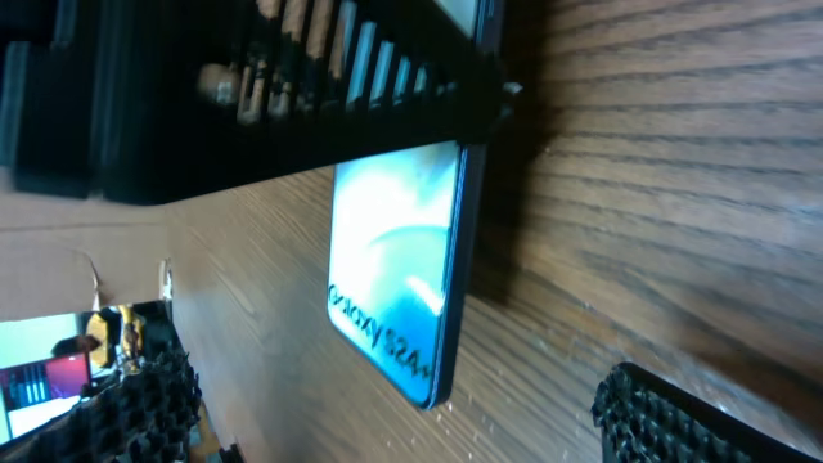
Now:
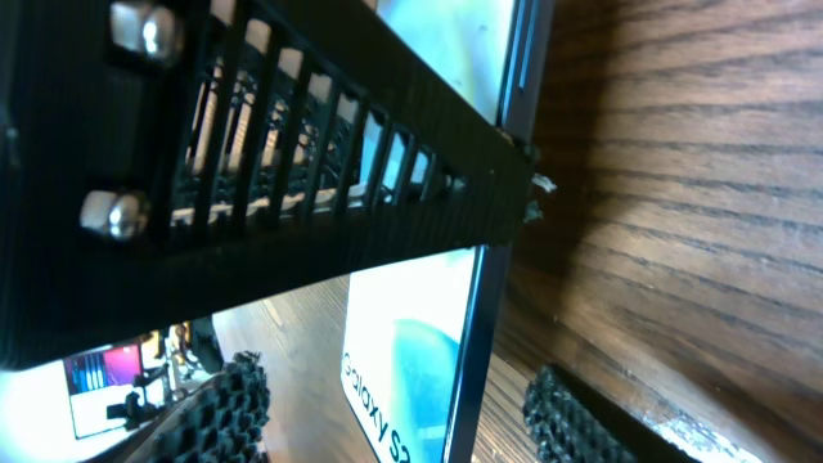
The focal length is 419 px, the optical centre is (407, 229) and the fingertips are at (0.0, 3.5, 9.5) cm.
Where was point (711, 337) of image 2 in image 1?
[652, 265]
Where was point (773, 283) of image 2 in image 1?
[696, 214]
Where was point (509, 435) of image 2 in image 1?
[486, 381]
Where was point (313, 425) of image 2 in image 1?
[288, 406]
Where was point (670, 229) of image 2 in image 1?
[618, 178]
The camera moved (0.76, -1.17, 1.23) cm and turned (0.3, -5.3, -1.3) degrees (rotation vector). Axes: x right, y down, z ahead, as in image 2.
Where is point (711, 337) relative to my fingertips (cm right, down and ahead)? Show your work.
Same point in image 1: (652, 265)
Lens distortion: small
With the camera's turn undone = (652, 265) rotated by (-0.3, 5.3, 1.3) degrees = (706, 276)
Parallax in y = 276 - 337 = -61 px
Pixels from centre = 276 - 229 = 47 px
Depth = (focal length * move down - pixels from centre * move ahead) / parallax = (419 * (-1.17) - 47 * 1.23) / (-61) = (-490.23 - 57.81) / (-61) = -548.04 / (-61) = 9.0 cm
Right of the camera = (x - centre x) * depth / focal length = (711 - 407) * 9.0 / 419 = 6.5 cm
Down from the camera = (y - centre y) * depth / focal length = (337 - 229) * 9.0 / 419 = 2.3 cm
Offset = (right, down, depth) - fingertips = (6.5, 2.3, 9.0) - (0.0, 3.5, 9.5) = (6.5, -1.2, -0.5) cm
If I closed now, would that point be between the fingertips? no
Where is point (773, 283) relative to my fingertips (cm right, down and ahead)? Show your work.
Same point in image 1: (696, 214)
Lens distortion: small
With the camera's turn undone = (696, 214) rotated by (-0.3, 5.3, 1.3) degrees = (758, 223)
Parallax in y = 223 - 283 = -60 px
Pixels from centre = 223 - 229 = -6 px
Depth = (focal length * move down - pixels from centre * move ahead) / parallax = (419 * (-1.17) - (-6) * 1.23) / (-60) = (-490.23 - (-7.38)) / (-60) = -482.85 / (-60) = 8.0 cm
Right of the camera = (x - centre x) * depth / focal length = (773 - 407) * 8.0 / 419 = 7.0 cm
Down from the camera = (y - centre y) * depth / focal length = (283 - 229) * 8.0 / 419 = 1.0 cm
Offset = (right, down, depth) - fingertips = (7.0, 1.0, 8.0) - (0.0, 3.5, 9.5) = (7.0, -2.5, -1.5) cm
If I closed now, would that point be between the fingertips? no
